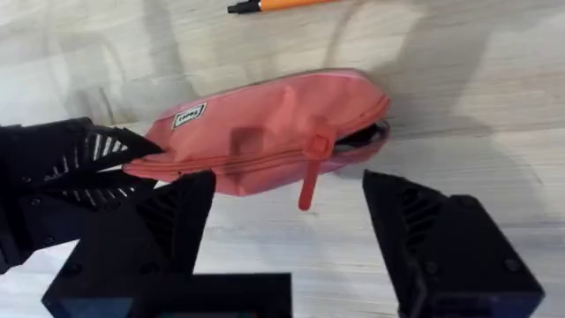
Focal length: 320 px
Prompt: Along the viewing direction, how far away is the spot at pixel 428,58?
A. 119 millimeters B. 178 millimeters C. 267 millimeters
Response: C

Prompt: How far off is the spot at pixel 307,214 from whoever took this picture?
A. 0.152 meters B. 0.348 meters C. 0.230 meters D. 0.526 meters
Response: B

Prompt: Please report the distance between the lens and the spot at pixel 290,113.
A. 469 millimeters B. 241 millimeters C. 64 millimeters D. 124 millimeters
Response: B

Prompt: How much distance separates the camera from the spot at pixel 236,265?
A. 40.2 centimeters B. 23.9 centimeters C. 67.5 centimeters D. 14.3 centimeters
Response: A

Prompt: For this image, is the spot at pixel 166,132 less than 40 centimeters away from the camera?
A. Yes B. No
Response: A

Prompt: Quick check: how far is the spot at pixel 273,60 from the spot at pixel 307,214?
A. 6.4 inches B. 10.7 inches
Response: A

